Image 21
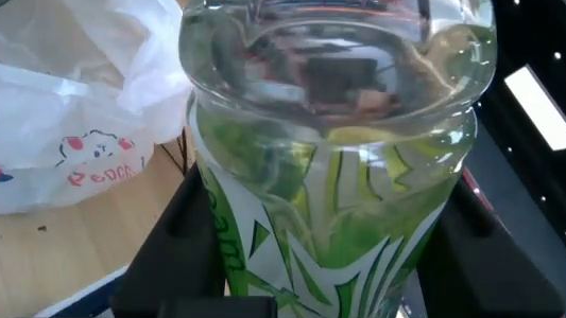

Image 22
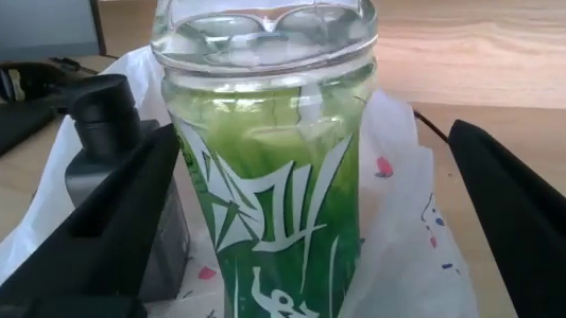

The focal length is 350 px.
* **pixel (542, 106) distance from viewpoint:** 42 cm
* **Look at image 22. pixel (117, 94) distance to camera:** 17 cm
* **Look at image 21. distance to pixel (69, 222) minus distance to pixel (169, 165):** -20 cm
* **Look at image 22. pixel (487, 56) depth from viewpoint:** 42 cm
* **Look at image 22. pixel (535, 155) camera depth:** 32 cm
